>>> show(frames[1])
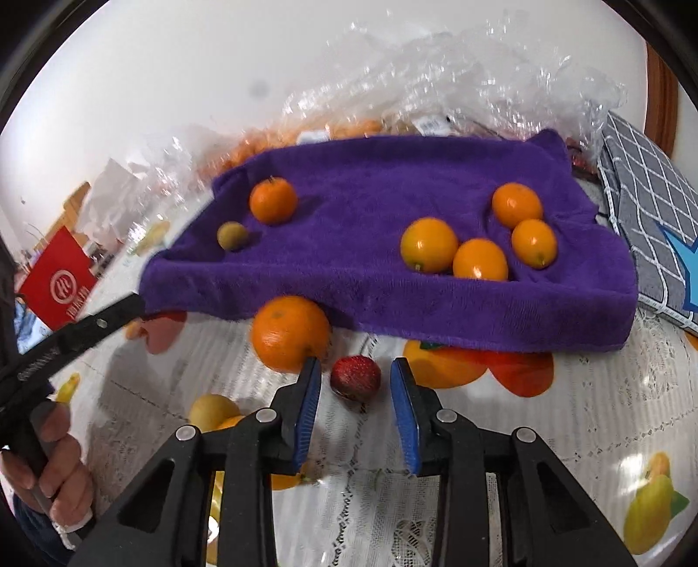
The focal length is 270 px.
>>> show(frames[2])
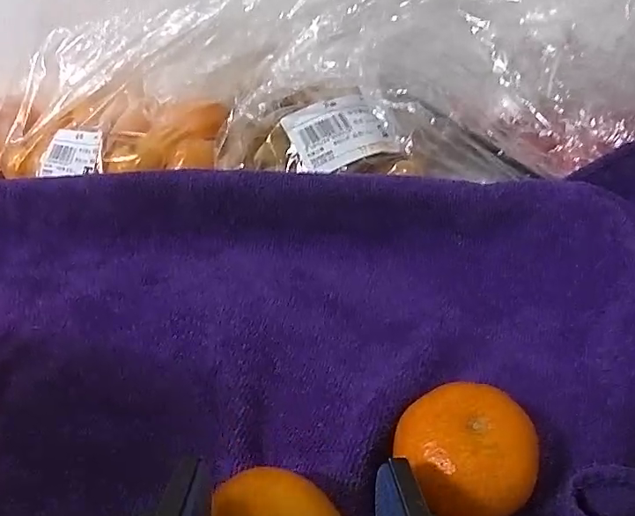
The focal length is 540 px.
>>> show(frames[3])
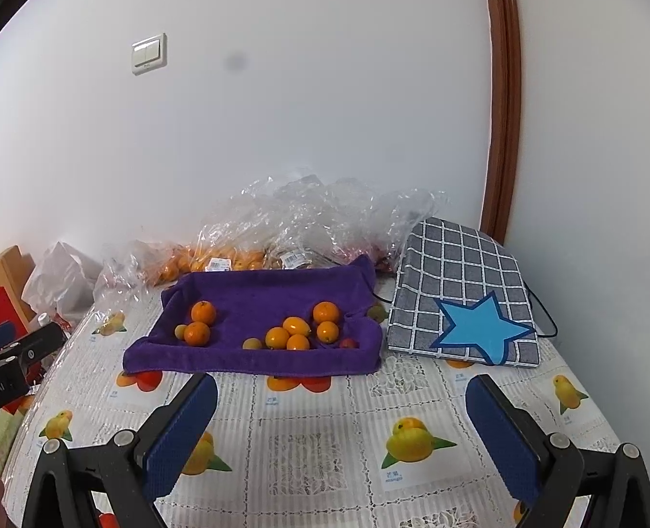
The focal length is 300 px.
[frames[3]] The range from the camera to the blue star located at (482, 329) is 392 mm.
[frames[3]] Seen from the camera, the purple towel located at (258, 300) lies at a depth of 518 mm.
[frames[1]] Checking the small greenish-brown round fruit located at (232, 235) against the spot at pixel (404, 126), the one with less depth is the small greenish-brown round fruit located at (232, 235).
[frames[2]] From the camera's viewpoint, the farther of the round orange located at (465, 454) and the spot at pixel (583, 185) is the spot at pixel (583, 185).
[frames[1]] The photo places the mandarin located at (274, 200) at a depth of 207 mm.
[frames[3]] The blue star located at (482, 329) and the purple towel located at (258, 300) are 376 mm apart.
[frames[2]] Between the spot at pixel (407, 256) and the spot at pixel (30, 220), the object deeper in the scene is the spot at pixel (30, 220).
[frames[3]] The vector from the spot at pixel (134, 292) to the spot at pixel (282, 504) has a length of 495 mm.
